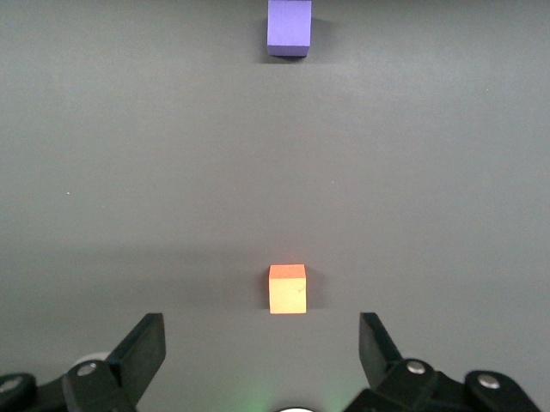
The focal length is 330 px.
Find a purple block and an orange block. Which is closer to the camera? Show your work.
Purple block: pixel (289, 16), depth ≈ 46.5 cm
Orange block: pixel (287, 278), depth ≈ 54.2 cm
Comparison: 46.5 < 54.2
Closer: purple block
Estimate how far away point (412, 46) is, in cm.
51.9
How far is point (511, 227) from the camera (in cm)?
57.1
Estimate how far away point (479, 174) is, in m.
0.555
